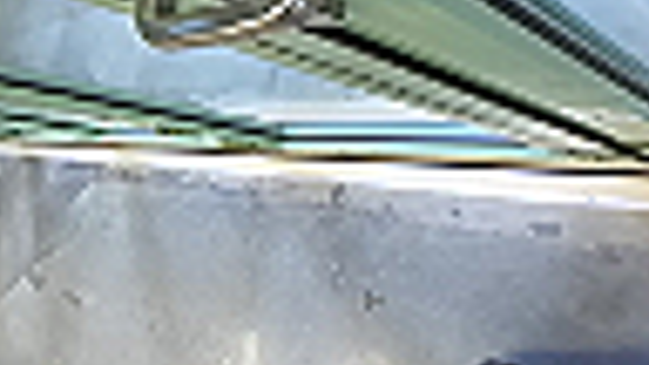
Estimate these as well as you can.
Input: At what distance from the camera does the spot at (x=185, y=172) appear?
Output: I'd say 2069 mm.
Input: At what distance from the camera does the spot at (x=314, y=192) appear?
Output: I'd say 1693 mm.
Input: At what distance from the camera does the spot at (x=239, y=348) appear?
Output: I'd say 1790 mm.
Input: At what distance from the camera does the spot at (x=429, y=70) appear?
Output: I'd say 568 mm.
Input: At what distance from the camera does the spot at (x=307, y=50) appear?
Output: I'd say 497 mm.
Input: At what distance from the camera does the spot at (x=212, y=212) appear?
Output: I'd say 1949 mm.
